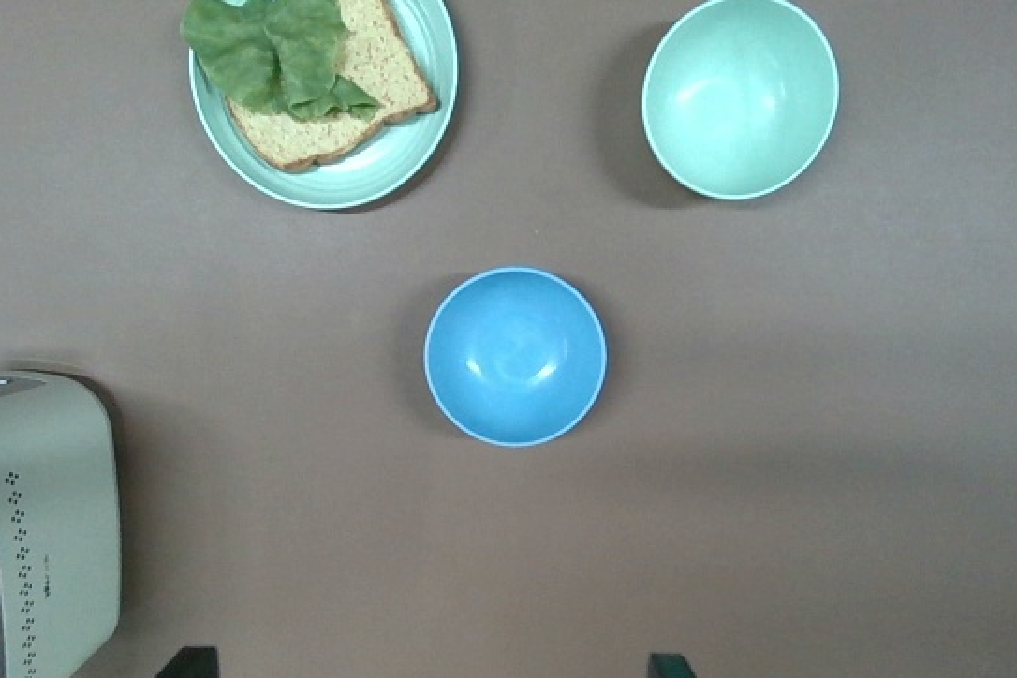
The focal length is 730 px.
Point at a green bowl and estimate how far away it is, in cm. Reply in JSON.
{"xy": [742, 81], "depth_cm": 53.7}
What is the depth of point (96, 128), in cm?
56.8
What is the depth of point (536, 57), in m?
0.549
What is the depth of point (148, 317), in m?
0.599
